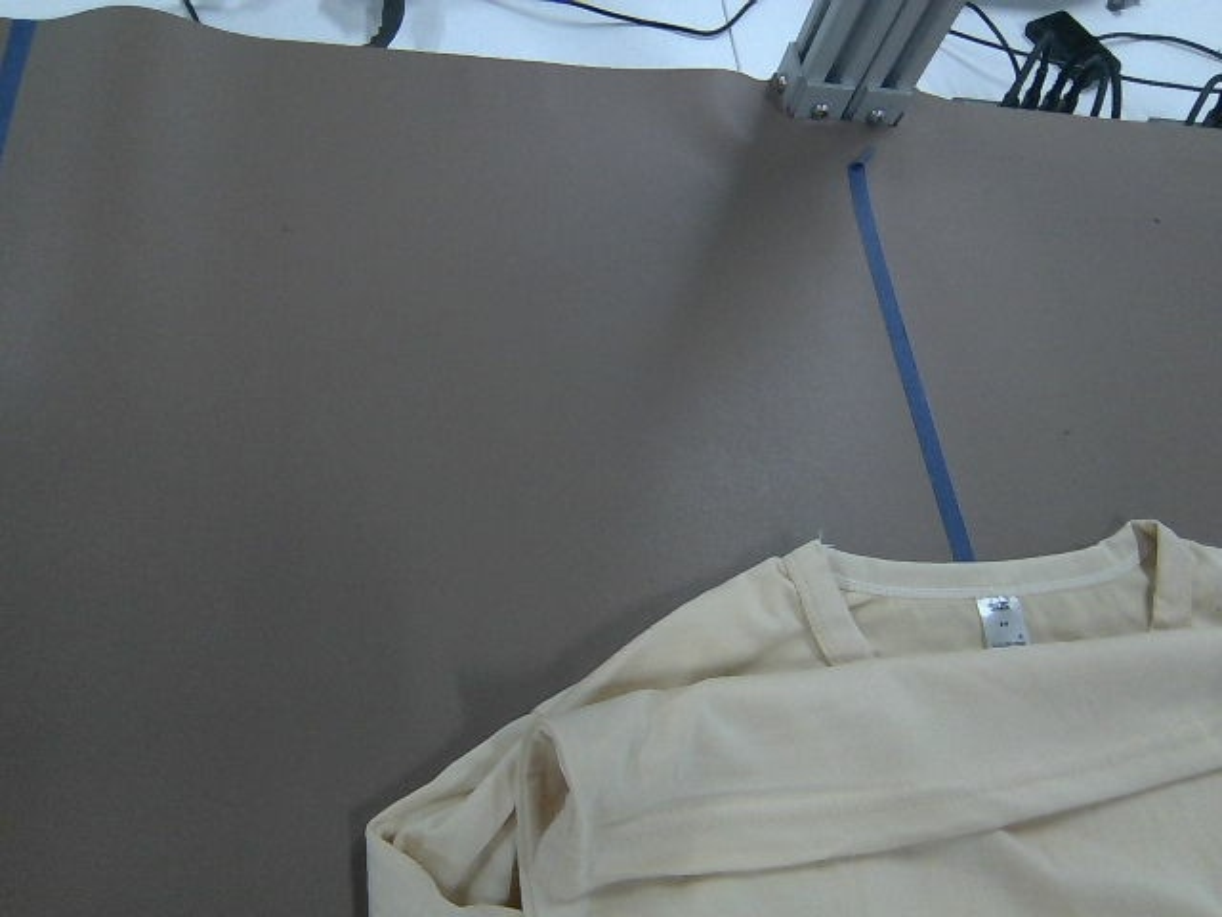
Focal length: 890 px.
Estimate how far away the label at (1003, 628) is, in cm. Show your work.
Real size: about 2.0 cm
Edges: (998, 597), (1007, 646)
Size in pixels = sqrt((1007 - 998)^2 + (646 - 597)^2) = 50 px
Distance from the camera = focal length * real size / size in pixels = 890 * 2.0 / 50 = 35.6 cm
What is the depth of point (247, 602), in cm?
30.8
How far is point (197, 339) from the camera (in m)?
0.348
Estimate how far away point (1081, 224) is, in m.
0.484
